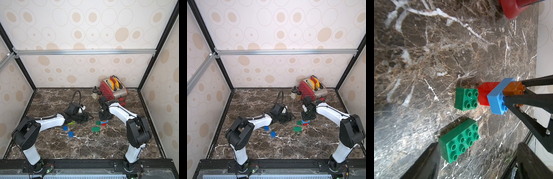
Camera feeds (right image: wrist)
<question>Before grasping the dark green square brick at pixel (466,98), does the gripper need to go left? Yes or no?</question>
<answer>yes</answer>
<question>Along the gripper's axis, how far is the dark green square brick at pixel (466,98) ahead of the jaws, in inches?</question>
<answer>about 3.3 in</answer>
